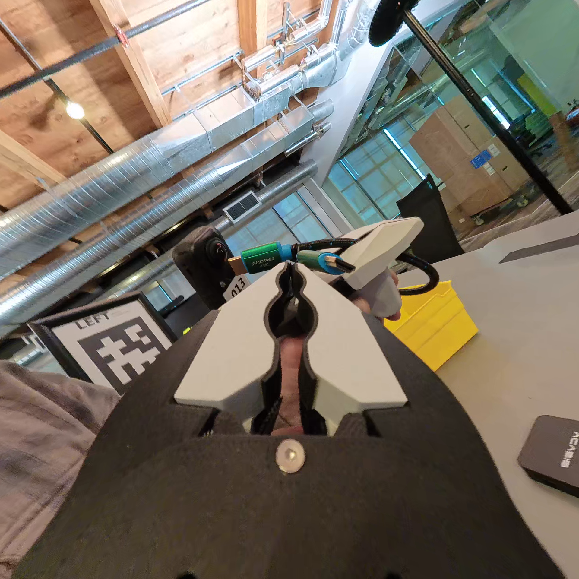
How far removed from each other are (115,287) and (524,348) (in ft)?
16.280

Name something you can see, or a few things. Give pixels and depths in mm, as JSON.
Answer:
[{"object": "grey table", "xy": [517, 313], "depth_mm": 398}, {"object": "green plug", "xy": [261, 258], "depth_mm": 161}, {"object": "yellow bin", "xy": [438, 326], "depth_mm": 405}, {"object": "dark switch box", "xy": [551, 451], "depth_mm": 205}, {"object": "marker sign", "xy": [119, 344], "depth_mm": 575}]

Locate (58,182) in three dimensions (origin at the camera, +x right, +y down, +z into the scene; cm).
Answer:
(-226.4, -105.0, 238.5)

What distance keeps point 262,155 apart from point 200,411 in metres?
3.968

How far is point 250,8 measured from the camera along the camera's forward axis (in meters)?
2.264

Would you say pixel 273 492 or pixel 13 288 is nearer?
pixel 273 492

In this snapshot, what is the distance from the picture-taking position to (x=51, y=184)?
232.6 cm

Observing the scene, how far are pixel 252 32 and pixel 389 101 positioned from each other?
129.54 inches

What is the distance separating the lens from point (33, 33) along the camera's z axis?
1691 mm

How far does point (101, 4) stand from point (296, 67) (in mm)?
1787

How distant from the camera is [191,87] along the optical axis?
2742 millimetres

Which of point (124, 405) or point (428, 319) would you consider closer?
point (124, 405)

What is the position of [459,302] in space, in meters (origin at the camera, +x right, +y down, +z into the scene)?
(0.289, 0.022, 0.412)

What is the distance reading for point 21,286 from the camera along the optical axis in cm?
272.5

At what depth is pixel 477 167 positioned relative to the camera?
3070 mm

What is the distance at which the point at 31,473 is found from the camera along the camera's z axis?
193 millimetres

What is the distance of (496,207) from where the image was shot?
3559mm

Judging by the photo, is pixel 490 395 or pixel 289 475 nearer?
pixel 289 475
